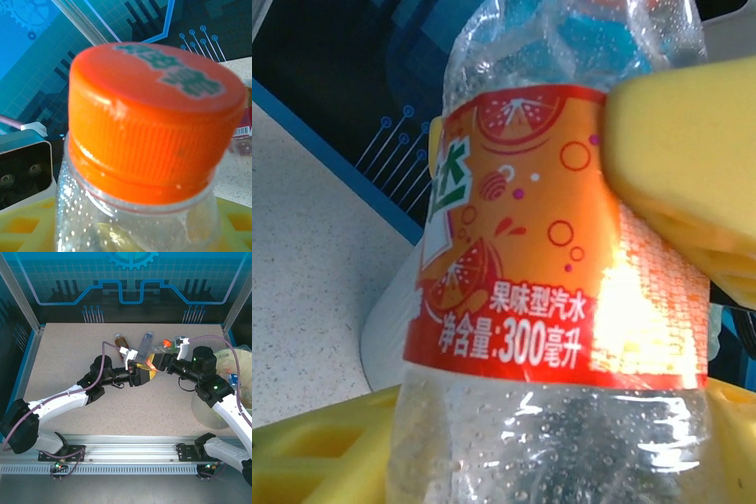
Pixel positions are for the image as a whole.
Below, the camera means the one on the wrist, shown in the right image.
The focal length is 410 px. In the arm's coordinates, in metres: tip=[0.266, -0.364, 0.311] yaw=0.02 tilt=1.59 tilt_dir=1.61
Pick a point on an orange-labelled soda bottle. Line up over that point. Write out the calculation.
Orange-labelled soda bottle: pixel (527, 263)
Going straight down, the gripper lands at: (553, 401)
Error right in the picture ≈ -0.031 m
Error up in the picture ≈ -0.017 m, after correcting for the viewing angle (in raw pixels, the point is above the landing spot)
Picture right, in the arm's axes = (cos(yaw), sin(yaw)) = (cos(0.02), sin(0.02)) = (1.000, 0.020)
Picture up, in the arm's axes = (-sin(yaw), cos(yaw)) = (-0.020, 1.000)
Move = error right · picture right + error up · picture up = -0.031 · (1.000, 0.020) + (-0.017) · (-0.020, 1.000) = (-0.031, -0.018) m
Target = tip + move = (0.266, -0.364) + (-0.031, -0.018) = (0.235, -0.382) m
Length of the move = √((-0.031)² + (-0.018)²) = 0.036 m
Lined up to begin with (within 0.02 m)? 0.036 ≥ 0.02, so no
